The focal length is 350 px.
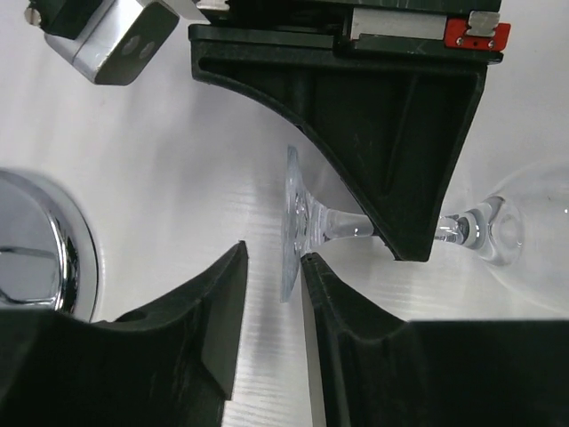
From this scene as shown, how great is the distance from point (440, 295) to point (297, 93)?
0.478 feet

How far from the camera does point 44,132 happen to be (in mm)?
231

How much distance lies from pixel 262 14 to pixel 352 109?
0.045 m

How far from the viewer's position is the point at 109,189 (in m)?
0.222

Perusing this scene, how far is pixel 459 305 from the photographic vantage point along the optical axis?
19.9 cm

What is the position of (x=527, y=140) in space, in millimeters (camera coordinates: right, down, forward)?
(150, -48, 215)

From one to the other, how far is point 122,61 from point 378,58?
9.9 centimetres

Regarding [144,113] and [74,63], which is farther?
[144,113]

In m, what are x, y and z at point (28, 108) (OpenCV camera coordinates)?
(-0.176, -0.075, 0.235)

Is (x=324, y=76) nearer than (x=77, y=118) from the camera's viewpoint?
Yes

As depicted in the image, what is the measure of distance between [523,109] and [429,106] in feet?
0.440

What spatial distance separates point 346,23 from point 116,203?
0.177 meters

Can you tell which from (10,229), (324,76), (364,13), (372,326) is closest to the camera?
(372,326)

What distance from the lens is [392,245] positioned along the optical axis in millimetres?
154

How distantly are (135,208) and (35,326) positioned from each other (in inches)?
7.87

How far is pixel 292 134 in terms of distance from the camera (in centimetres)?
22.3

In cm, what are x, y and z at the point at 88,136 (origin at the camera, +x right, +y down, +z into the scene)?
(-13.2, -5.4, 22.9)

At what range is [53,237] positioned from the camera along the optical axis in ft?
0.651

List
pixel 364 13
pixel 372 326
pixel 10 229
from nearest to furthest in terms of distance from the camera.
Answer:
1. pixel 372 326
2. pixel 364 13
3. pixel 10 229

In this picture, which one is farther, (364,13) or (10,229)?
(10,229)

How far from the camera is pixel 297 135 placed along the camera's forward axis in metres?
0.223

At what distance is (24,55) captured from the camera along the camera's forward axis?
0.798ft

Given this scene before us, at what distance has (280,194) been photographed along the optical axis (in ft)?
0.709
